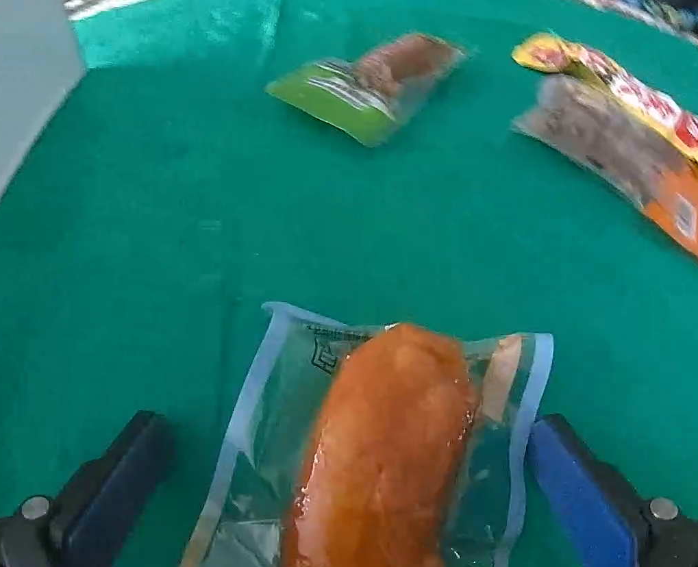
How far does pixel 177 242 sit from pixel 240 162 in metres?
0.049

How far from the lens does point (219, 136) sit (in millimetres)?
190

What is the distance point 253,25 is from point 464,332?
0.286 metres

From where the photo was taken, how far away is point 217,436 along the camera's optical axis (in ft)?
0.365

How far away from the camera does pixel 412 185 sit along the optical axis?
0.554 ft

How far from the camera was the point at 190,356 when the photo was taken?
0.125 m

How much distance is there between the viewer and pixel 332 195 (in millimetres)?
165

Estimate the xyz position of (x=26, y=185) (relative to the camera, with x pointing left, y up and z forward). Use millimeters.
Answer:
(177, 55, 177)

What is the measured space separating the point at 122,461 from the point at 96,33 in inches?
16.62

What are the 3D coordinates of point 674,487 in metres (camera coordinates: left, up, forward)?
(-0.108, -0.067, 0.096)

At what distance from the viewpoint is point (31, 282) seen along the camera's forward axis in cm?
14.1

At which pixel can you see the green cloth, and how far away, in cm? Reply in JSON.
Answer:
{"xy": [135, 235], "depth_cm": 15.4}

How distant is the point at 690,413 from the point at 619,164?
0.121 metres

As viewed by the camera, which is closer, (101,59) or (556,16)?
(101,59)

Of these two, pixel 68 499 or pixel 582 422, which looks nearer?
pixel 68 499

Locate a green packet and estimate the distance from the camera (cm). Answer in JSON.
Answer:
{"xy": [369, 88], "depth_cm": 19.1}

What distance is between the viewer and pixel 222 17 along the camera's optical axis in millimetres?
297

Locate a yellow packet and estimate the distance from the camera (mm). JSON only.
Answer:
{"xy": [616, 85], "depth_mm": 218}

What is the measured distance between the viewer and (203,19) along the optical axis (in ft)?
0.973

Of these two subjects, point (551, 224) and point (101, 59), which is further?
point (101, 59)
